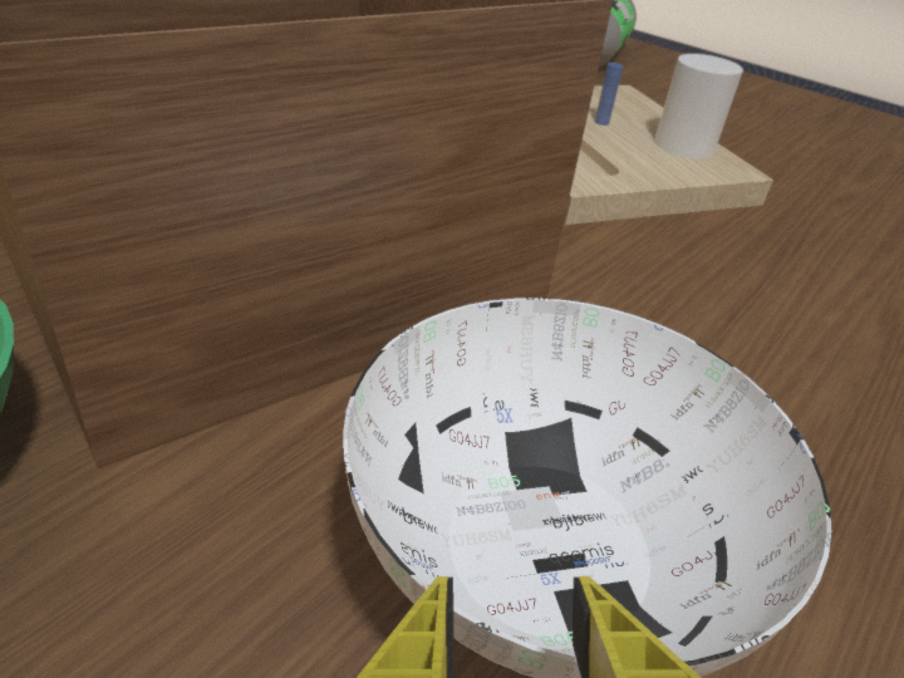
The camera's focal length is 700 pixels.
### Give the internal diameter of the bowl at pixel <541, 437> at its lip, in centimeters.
15.3

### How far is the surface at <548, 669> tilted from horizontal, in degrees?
78

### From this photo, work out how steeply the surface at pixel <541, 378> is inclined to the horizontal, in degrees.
56

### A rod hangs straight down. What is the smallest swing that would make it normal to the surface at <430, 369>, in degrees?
66

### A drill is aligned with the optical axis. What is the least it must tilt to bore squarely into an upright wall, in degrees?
38

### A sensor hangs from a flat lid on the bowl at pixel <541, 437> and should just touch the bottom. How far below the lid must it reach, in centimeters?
5.9

